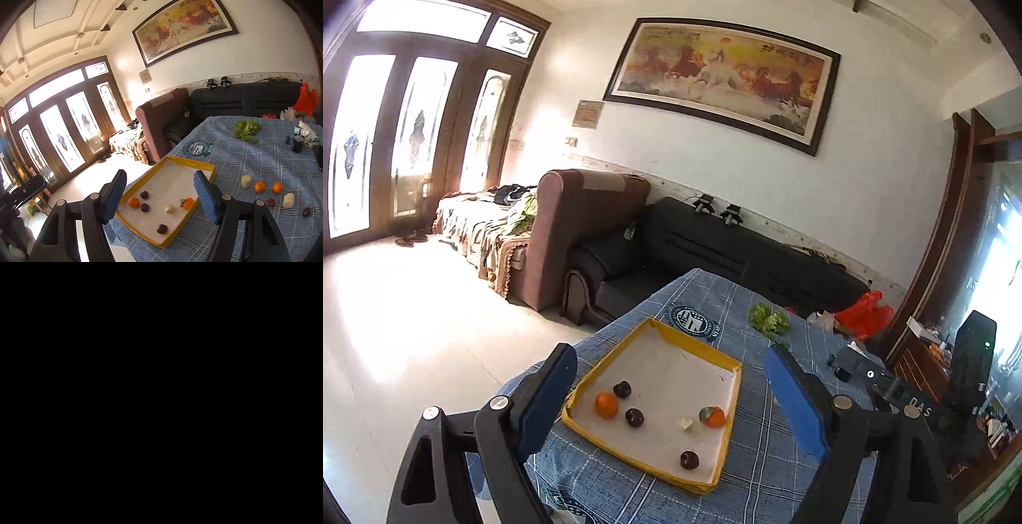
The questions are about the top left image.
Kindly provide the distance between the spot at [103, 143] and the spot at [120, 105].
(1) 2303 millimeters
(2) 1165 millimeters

(2) 1165 millimeters

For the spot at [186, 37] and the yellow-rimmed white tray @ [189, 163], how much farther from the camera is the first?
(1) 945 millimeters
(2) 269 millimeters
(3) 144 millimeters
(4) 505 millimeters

(1) 945 millimeters

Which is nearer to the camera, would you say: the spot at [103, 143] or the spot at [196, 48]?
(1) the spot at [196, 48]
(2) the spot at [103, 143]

(1) the spot at [196, 48]

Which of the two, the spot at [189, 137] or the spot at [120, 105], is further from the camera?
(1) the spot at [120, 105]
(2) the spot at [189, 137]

(1) the spot at [120, 105]

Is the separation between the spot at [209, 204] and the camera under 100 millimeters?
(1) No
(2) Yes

(2) Yes

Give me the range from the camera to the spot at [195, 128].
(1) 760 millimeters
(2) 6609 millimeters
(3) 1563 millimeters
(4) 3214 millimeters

(1) 760 millimeters

